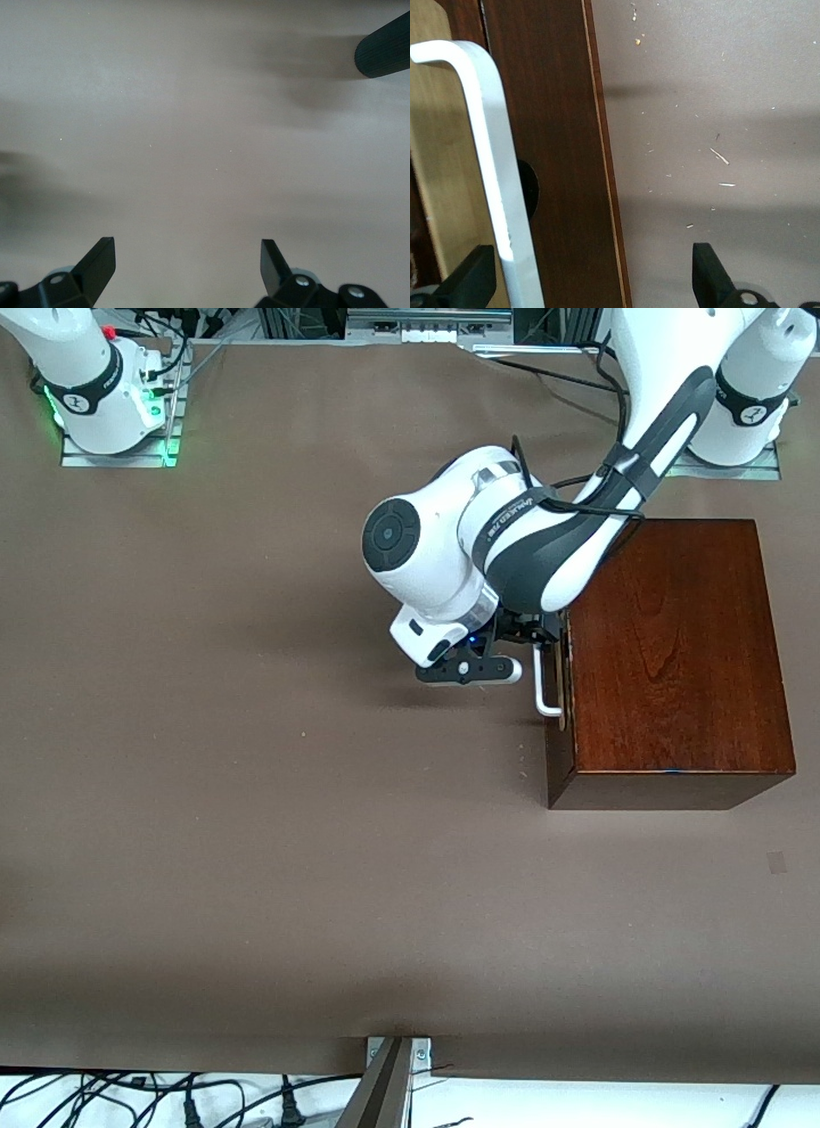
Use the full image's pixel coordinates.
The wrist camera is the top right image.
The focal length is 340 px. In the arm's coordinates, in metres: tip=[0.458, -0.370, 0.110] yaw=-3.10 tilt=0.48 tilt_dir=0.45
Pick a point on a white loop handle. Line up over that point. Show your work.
White loop handle: at (497, 170)
Spot straight below the gripper: (667, 170)
Offset right in the picture ≈ -0.021 m
Offset up in the picture ≈ 0.056 m
Picture right, in the arm's axes = (cos(yaw), sin(yaw)) = (cos(-3.10), sin(-3.10)) = (-0.999, -0.042)
Picture up, in the arm's axes = (-sin(yaw), cos(yaw)) = (0.042, -0.999)
Move = offset right · picture right + offset up · picture up = -0.021 · (-0.999, -0.042) + 0.056 · (0.042, -0.999) = (0.023, -0.055) m
Goal = tip + move = (0.458, -0.370) + (0.023, -0.055) = (0.481, -0.425) m
Length of the move = √(0.023² + (-0.055)²) = 0.060 m
Lined up before moving (within 0.02 m)? 0.060 ≥ 0.02, so no
